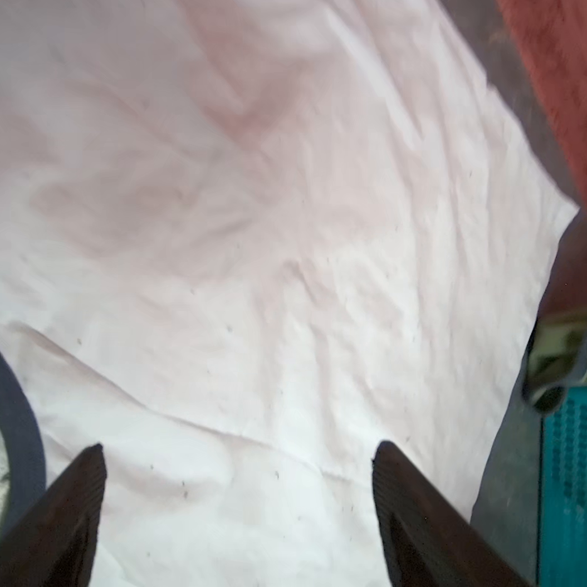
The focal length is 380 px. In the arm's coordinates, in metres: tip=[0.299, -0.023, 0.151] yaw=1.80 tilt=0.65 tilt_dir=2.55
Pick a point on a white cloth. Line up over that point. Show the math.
White cloth: at (177, 137)
Going straight down, the gripper lands at: (115, 336)
Error right in the image ≈ 0.039 m
Error up in the image ≈ 0.111 m
Image right, in the arm's axes = (cos(yaw), sin(yaw)) = (cos(1.80), sin(1.80)) = (-0.227, 0.974)
Image up, in the arm's axes = (-sin(yaw), cos(yaw)) = (-0.974, -0.227)
Move = error right × image right + error up × image up = 0.039 × (-0.227, 0.974) + 0.111 × (-0.974, -0.227) = (-0.117, 0.013) m
Target = tip + move = (0.299, -0.023) + (-0.117, 0.013) = (0.182, -0.010) m
Distance to move = √((-0.117)² + 0.013²) = 0.118 m
Already lined up (within 0.02 m)? 0.118 ≥ 0.02, so no
